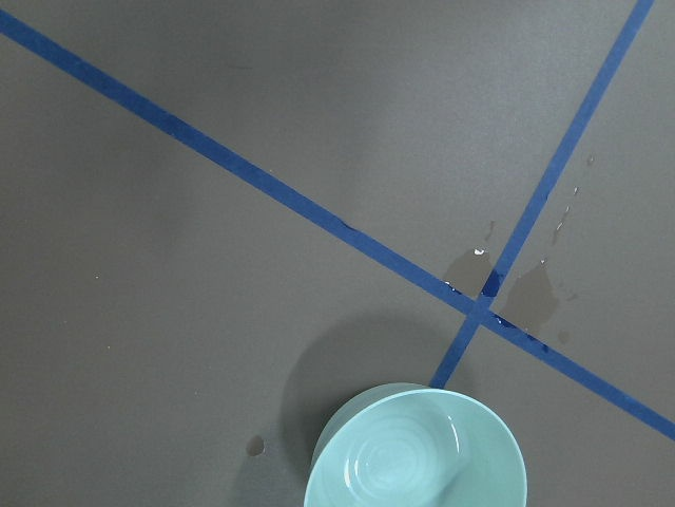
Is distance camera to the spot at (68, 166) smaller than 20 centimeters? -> No.
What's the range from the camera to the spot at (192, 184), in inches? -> 10.2 inches.
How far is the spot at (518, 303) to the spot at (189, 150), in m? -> 0.211 meters.
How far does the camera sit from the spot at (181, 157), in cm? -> 25.8 centimeters.
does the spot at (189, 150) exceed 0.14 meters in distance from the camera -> Yes.
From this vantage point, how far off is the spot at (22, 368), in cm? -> 25.1 centimeters.
